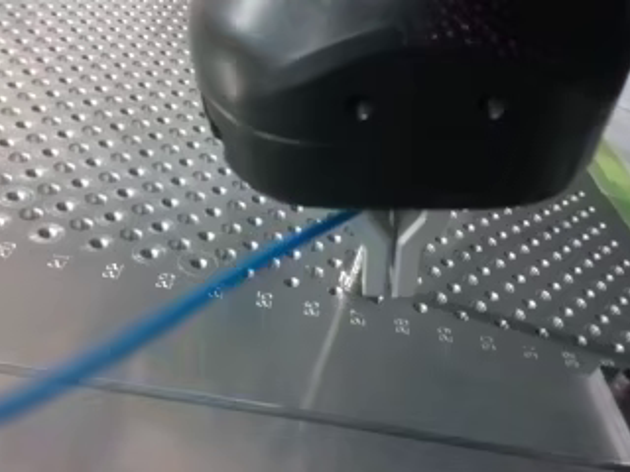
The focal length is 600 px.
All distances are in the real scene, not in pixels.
- measured distance the spot at [251, 231] to the spot at [251, 431]: 4 inches
- the spot at [558, 412] / the spot at [18, 105] distance: 12 inches
- the spot at [325, 278] observed depth: 11 inches
- the spot at [18, 105] depth value: 13 inches
